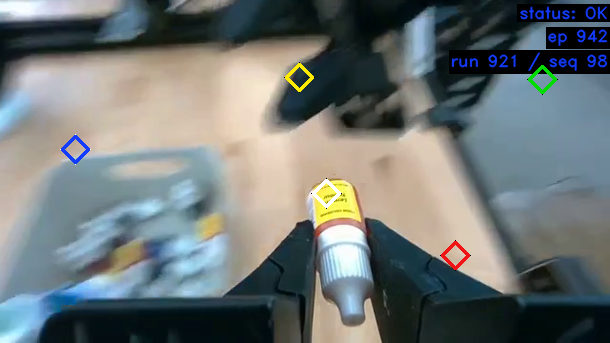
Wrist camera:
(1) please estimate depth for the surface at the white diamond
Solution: 98 millimeters
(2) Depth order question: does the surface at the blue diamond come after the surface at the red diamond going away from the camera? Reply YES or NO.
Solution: YES
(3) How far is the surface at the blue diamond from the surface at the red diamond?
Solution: 421 millimeters
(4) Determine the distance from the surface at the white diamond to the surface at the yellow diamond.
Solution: 62 millimeters
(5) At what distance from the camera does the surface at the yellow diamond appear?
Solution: 136 millimeters
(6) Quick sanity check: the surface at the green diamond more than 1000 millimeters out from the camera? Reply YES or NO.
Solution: YES
